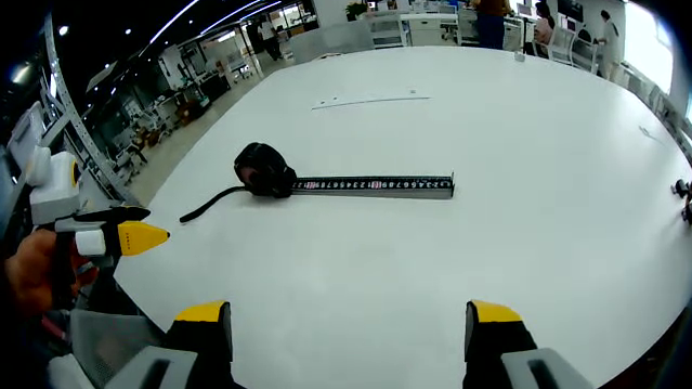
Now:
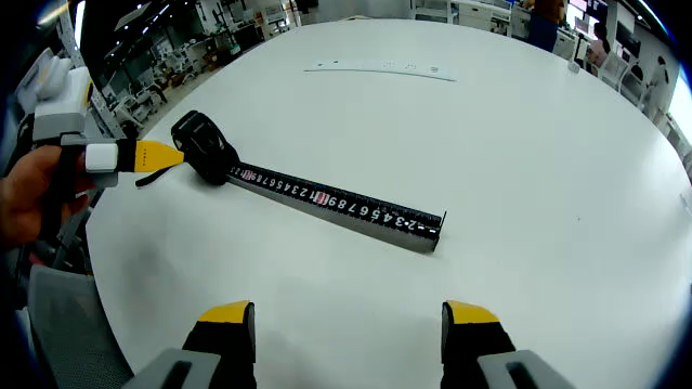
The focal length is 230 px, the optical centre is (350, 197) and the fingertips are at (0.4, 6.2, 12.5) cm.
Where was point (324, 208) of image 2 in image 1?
[380, 190]
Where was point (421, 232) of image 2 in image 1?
[442, 186]
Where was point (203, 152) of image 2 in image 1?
[273, 173]
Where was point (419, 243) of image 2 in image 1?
[442, 193]
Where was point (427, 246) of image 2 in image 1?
[447, 194]
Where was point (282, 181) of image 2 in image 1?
[343, 182]
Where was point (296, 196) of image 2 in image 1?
[357, 188]
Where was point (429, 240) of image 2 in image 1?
[448, 189]
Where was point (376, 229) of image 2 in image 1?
[413, 194]
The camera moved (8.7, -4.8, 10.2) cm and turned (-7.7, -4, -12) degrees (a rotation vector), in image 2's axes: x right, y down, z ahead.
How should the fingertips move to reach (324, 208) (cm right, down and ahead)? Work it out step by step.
In image 1: (380, 190)
Lens distortion: small
With the camera's turn undone = (380, 190) rotated by (7.7, 4, 12) degrees = (401, 167)
Shift in x = 401 - 324 = 77 px
Pixels from centre = 401 - 350 = 51 px
Depth = (focal length * move right - pixels from centre * move ahead) / shift = (230 * 8.7 - 51 * 10.2) / 77 = (2001 - 520.2) / 77 = 1480.8 / 77 = 19.2 cm
Right of the camera = (x - centre x) * depth / focal length = (324 - 350) * 19.2 / 230 = -2.2 cm
Down from the camera = (y - centre y) * depth / focal length = (208 - 197) * 19.2 / 230 = 0.9 cm
Offset = (right, down, depth) - fingertips = (-2.2, 0.9, 19.2) - (0.4, 6.2, 12.5) = (-2.6, -5.3, 6.7) cm
Would closing now pinch that exact spot? no
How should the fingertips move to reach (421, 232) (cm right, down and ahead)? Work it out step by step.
In image 1: (442, 186)
Lens distortion: small
With the camera's turn undone = (442, 186) rotated by (7.7, 4, 12) degrees = (466, 176)
Shift in y = 176 - 232 = -56 px
Pixels from centre = 176 - 197 = -21 px
Depth = (focal length * move down - pixels from centre * move ahead) / shift = (230 * (-4.8) - (-21) * 10.2) / (-56) = (-1104 - (-214.2)) / (-56) = -889.8 / (-56) = 15.9 cm
Right of the camera: about 5.1 cm
Down from the camera: about 2.5 cm
Offset = (right, down, depth) - fingertips = (5.1, 2.5, 15.9) - (0.4, 6.2, 12.5) = (4.7, -3.7, 3.4) cm
Would closing now pinch that exact spot? no
